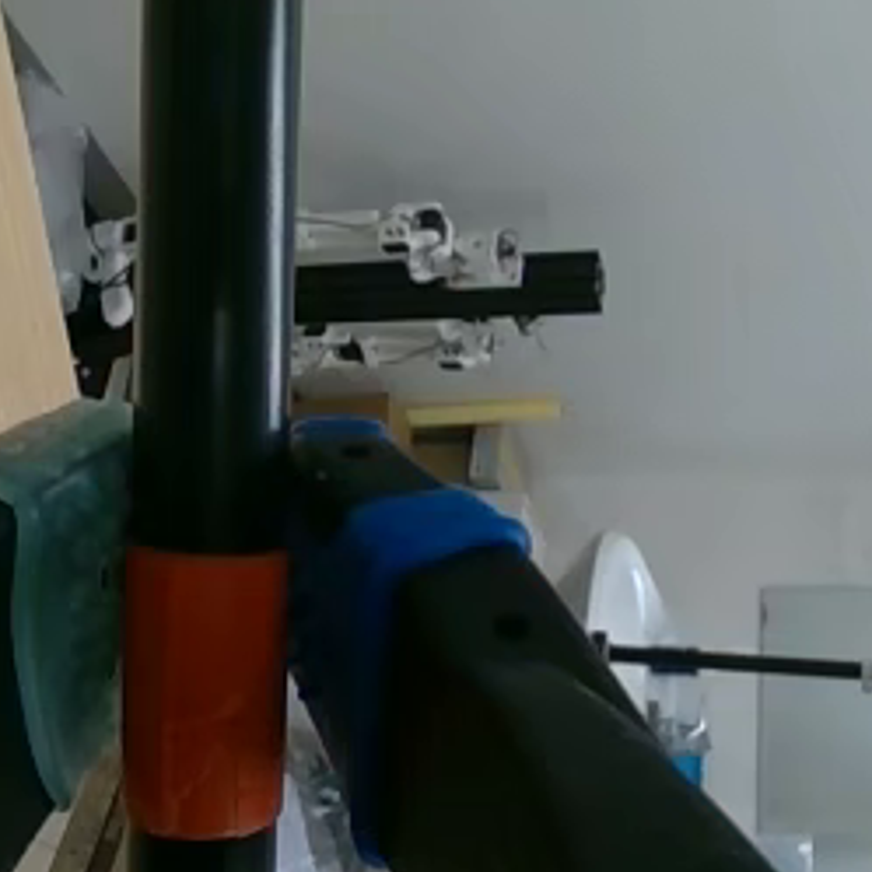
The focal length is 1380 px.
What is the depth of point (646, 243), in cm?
182.3
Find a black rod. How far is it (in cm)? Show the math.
Position in the image: (222, 120)
Edges: (135, 432), (285, 435)
Span in pixels = sqrt((285 - 135)^2 + (435 - 432)^2) = 150 px
Actual span ≈ 1.2 cm
Depth = focal length * actual span / span in pixels = 1380 * 1.2 / 150 = 11.0 cm
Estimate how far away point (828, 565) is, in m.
2.254
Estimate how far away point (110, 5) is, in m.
1.589
